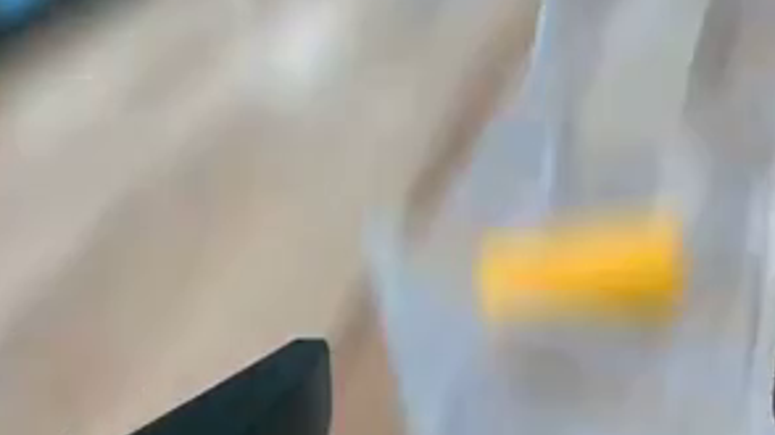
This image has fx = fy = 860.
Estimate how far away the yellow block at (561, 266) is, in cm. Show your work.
Actual span ≈ 6.5 cm
Endpoints: (478, 266), (686, 266)
Span in the image = 686 - 478 = 208 px
Distance = focal length × actual span / span in the image = 860 × 6.5 / 208 = 26.9 cm
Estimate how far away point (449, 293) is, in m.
0.29
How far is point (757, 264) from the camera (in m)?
0.30
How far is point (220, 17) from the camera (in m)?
0.44
